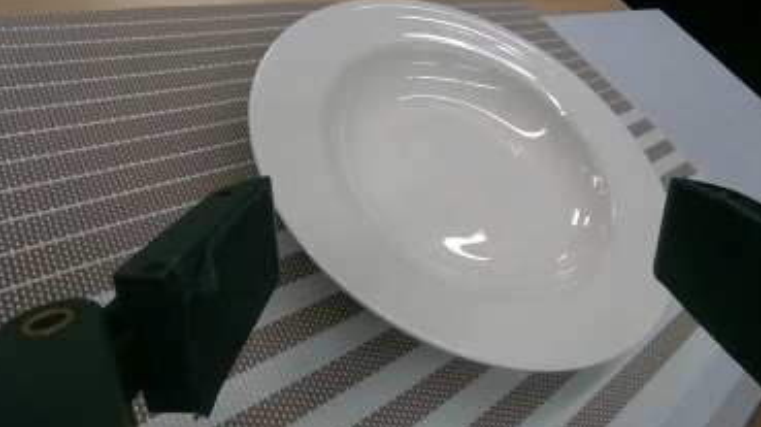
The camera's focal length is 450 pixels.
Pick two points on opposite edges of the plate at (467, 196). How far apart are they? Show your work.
Physical size ≈ 20.0 cm
Edges: (266, 54), (659, 316)
Size in pixels = √((659 − 266)² + (316 − 54)²) = 472 px
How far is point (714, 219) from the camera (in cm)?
8.4
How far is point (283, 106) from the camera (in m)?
0.182
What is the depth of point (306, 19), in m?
0.215
